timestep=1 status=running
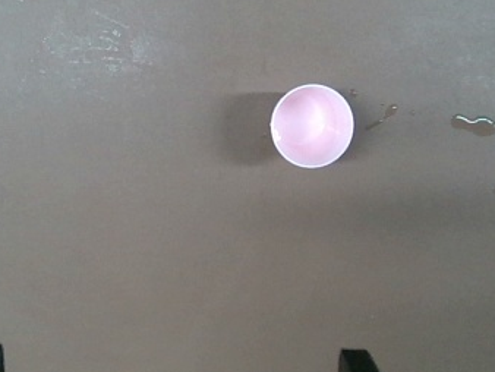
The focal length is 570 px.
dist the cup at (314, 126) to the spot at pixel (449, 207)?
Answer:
18.1 centimeters
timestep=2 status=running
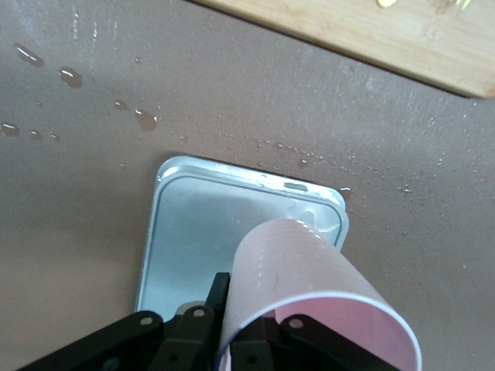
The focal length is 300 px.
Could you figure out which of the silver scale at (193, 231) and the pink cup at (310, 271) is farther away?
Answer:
the silver scale
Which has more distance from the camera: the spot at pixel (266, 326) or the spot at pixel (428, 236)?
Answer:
the spot at pixel (428, 236)
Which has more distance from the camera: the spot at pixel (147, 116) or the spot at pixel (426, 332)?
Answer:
the spot at pixel (426, 332)
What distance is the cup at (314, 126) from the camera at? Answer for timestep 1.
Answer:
59.1 centimeters
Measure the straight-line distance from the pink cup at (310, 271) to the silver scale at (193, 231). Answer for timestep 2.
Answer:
10.9 centimeters
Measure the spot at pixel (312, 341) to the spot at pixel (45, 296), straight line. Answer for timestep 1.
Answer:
30.5 centimeters
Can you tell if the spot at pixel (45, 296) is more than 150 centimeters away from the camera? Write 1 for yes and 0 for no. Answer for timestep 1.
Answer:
0
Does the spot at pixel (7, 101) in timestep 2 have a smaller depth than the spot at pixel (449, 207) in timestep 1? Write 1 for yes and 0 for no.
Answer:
1
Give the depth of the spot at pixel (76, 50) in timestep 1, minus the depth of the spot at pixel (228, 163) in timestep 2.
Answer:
34.1 centimeters
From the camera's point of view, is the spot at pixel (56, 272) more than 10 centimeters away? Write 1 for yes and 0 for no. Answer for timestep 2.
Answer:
1
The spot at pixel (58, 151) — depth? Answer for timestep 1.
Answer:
59.2 centimeters
